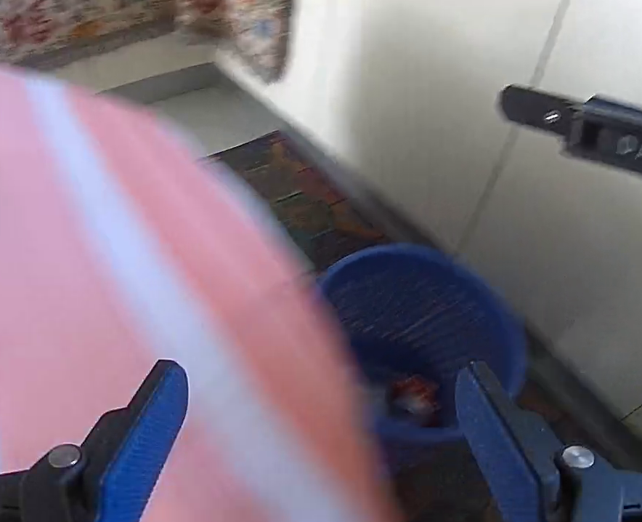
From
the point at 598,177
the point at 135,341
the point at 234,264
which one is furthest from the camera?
the point at 598,177

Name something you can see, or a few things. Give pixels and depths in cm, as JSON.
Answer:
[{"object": "desk", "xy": [154, 294], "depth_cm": 20.1}]

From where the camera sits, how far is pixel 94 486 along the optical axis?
0.065 m

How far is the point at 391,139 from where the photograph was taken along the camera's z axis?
769 mm

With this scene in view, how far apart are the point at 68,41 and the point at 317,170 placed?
683mm

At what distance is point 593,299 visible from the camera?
1.851ft

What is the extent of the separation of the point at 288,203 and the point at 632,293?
698 mm

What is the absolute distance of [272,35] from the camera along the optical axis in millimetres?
853

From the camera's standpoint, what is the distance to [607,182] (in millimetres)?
482

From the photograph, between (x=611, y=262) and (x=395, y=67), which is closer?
(x=611, y=262)

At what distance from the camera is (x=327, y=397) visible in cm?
19.2

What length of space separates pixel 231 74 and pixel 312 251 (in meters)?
0.575

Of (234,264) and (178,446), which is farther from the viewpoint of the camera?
(234,264)

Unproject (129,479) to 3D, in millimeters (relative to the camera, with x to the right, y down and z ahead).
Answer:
(-37, 43, 74)

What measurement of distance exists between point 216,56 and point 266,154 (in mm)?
350

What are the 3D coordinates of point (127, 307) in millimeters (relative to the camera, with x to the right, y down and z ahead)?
(-90, 22, 193)

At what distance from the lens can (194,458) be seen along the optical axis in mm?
156

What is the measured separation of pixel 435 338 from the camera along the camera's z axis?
0.632 m
